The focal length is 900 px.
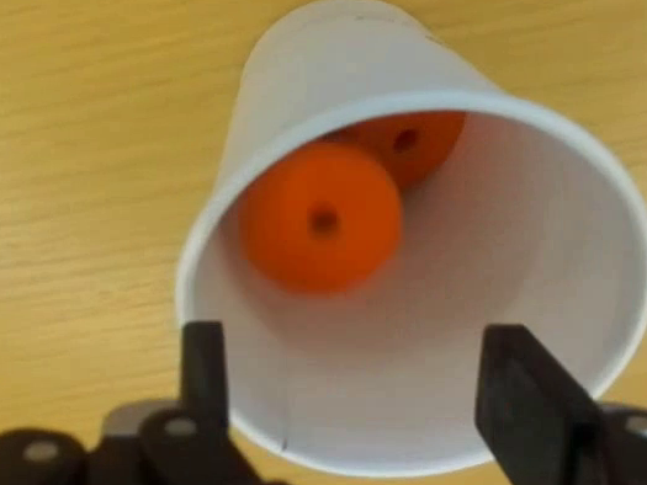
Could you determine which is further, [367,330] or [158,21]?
[158,21]

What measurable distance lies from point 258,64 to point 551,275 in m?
0.086

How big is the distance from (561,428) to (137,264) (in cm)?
17.6

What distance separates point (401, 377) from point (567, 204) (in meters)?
0.052

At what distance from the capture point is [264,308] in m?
0.213

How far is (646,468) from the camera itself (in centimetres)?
12.1

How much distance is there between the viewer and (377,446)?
0.187m

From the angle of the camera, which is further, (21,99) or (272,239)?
(21,99)

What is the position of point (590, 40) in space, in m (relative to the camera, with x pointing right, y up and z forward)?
(0.073, 0.056, 0.267)

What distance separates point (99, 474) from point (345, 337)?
0.106 meters

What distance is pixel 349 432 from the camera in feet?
0.618

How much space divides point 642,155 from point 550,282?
0.100m

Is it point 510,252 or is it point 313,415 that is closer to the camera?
point 313,415

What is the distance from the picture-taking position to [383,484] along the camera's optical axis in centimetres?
35.1

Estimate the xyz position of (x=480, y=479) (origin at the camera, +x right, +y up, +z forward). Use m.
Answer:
(0.058, -0.090, 0.355)

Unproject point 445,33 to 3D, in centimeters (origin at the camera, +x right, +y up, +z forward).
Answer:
(3.3, 5.8, 26.0)

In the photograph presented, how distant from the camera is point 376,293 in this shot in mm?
234

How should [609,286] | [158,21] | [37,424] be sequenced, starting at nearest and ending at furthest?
1. [609,286]
2. [158,21]
3. [37,424]

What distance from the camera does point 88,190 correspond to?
27.0 cm

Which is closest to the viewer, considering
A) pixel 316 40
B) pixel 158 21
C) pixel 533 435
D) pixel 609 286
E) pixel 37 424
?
pixel 533 435

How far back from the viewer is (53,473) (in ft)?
0.353

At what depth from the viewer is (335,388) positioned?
0.658ft

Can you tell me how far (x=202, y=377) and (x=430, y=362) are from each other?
8.4cm
